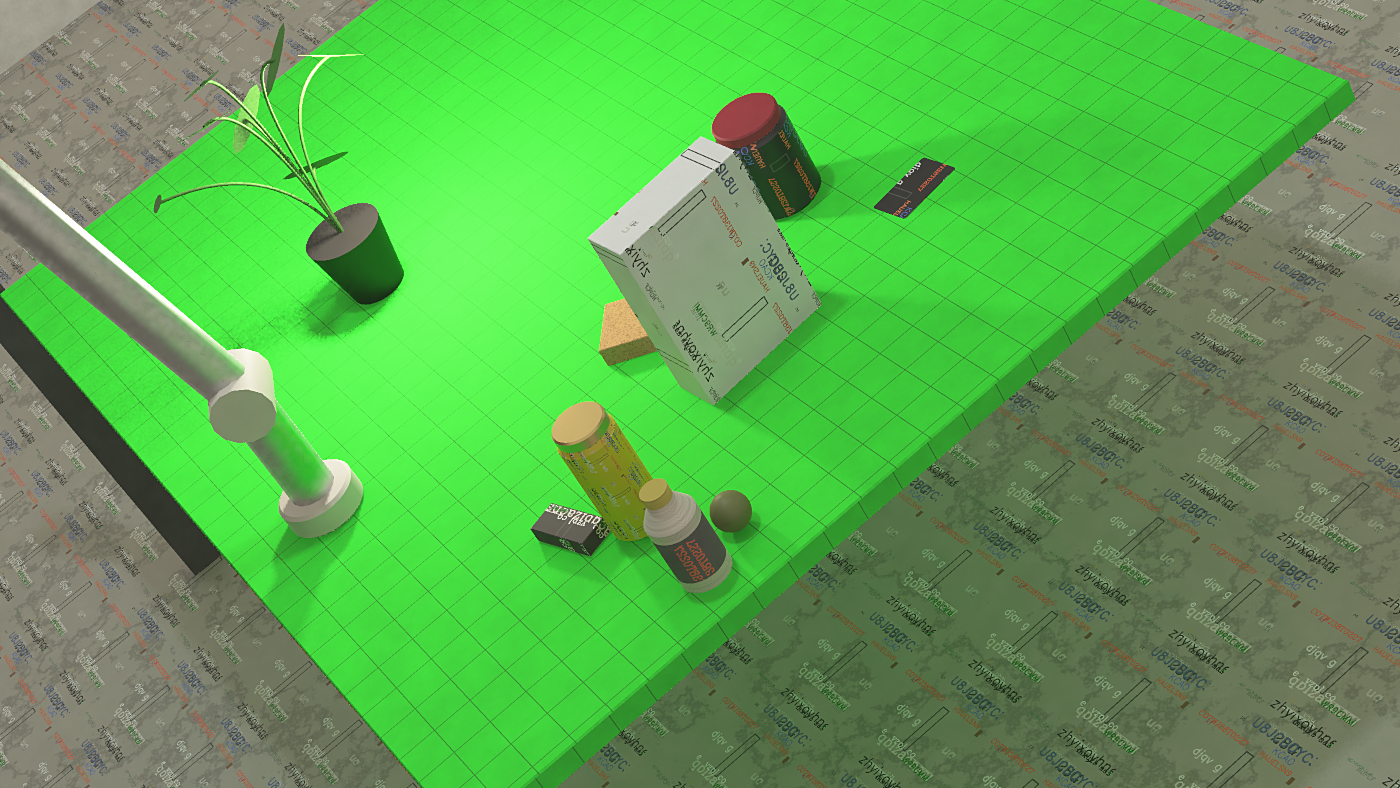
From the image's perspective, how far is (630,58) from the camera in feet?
11.087

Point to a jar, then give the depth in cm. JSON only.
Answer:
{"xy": [603, 466], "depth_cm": 262.6}

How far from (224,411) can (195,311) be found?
616mm

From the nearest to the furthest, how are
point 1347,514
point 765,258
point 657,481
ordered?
point 657,481
point 765,258
point 1347,514

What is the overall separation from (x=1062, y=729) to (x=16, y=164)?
3.051 metres

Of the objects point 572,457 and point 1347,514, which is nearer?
point 572,457

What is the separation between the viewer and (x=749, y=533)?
2.631 metres

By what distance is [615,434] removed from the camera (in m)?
2.627

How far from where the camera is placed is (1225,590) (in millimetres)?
3155

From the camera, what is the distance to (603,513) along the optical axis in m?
2.676

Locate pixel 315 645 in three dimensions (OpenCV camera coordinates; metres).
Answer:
(-0.409, 0.268, 2.810)

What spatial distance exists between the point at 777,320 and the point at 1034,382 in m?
0.842

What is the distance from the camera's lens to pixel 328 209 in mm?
3184

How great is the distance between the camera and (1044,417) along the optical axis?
350.9 cm

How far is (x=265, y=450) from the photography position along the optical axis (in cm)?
288.0

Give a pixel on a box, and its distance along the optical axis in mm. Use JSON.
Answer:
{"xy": [570, 529], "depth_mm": 2726}

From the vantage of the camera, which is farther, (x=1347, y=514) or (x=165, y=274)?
(x=165, y=274)

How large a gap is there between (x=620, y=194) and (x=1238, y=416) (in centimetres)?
84.4

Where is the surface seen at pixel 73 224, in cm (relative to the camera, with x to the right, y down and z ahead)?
(-64.1, -17.3, 270.1)
